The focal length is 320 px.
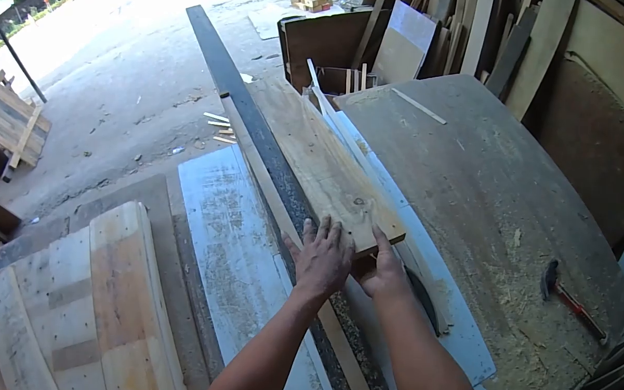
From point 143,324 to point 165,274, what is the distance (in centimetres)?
15.9

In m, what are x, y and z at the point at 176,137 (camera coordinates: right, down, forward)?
(-0.916, -0.416, 2.061)

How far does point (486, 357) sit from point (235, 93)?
97.7cm

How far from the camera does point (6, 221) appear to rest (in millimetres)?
1674

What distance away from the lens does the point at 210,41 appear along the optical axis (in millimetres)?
1243

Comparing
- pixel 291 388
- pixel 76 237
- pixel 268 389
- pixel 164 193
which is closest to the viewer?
pixel 268 389

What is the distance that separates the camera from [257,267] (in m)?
0.648

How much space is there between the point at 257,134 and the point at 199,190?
0.710 feet

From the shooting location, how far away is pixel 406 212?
0.719 meters

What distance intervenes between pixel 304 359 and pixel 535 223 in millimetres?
665

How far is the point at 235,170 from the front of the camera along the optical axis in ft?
2.654

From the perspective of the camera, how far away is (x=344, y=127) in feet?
2.868

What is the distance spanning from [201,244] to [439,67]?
1645 mm

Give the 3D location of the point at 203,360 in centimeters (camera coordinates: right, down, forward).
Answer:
(-20.1, 31.1, 52.9)

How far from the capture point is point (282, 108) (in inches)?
36.72

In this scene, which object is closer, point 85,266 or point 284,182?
point 85,266

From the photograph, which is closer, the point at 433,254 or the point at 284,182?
the point at 433,254

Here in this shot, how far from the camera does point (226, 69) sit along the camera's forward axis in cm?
107.7

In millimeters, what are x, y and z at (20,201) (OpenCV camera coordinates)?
(-2329, -39, 1828)

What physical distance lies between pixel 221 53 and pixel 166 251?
872 millimetres

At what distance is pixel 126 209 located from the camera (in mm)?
628

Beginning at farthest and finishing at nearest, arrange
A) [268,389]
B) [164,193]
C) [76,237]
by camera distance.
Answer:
[164,193] → [76,237] → [268,389]

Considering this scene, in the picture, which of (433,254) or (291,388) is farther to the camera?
(433,254)
